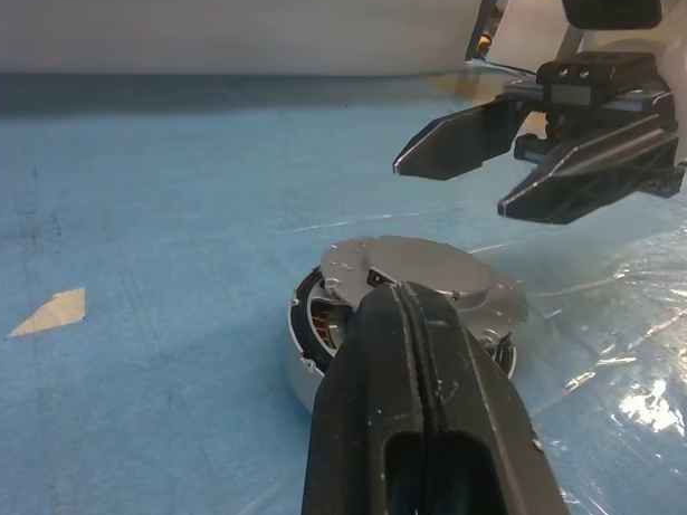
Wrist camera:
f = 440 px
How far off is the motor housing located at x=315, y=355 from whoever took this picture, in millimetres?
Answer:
162
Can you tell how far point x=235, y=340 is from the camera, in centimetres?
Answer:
20.9
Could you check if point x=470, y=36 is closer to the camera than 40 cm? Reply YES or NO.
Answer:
NO
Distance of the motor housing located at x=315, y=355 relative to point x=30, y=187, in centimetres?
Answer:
27.2
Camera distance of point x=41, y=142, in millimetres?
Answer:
373
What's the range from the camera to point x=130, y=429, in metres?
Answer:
0.165
